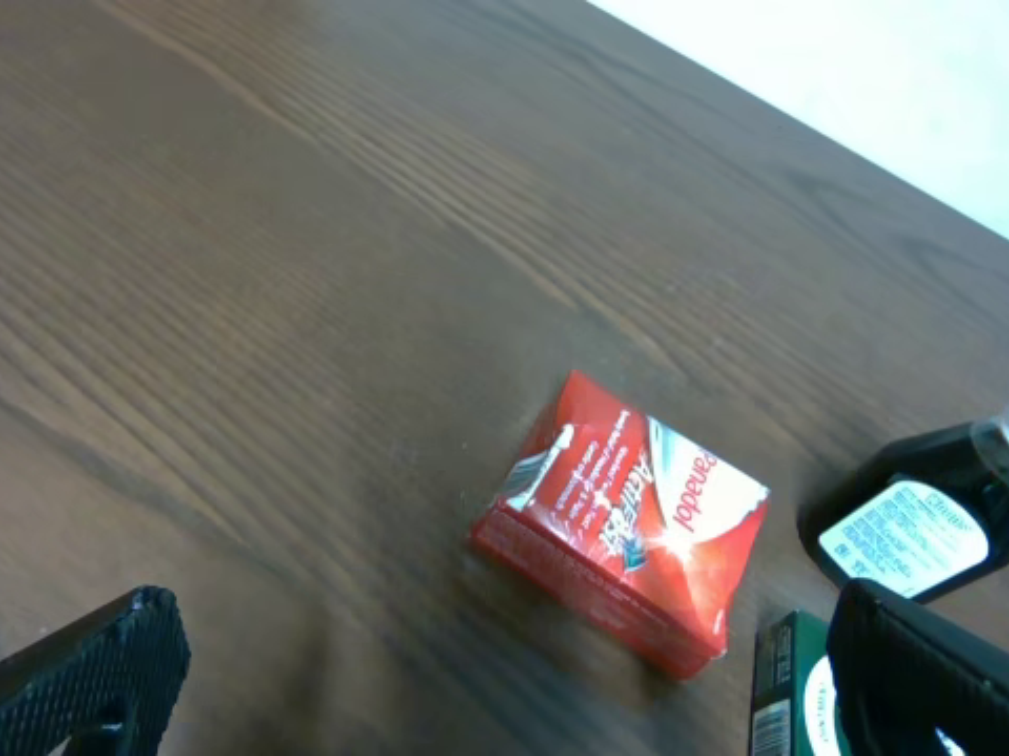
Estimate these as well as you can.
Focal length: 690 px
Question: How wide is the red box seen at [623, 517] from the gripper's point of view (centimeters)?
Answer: 8.0

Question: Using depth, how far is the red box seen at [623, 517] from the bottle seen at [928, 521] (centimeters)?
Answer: 10.8

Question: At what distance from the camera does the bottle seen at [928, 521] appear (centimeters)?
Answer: 23.1

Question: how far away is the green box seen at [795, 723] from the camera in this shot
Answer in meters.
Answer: 0.203

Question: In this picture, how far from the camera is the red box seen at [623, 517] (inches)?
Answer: 8.6

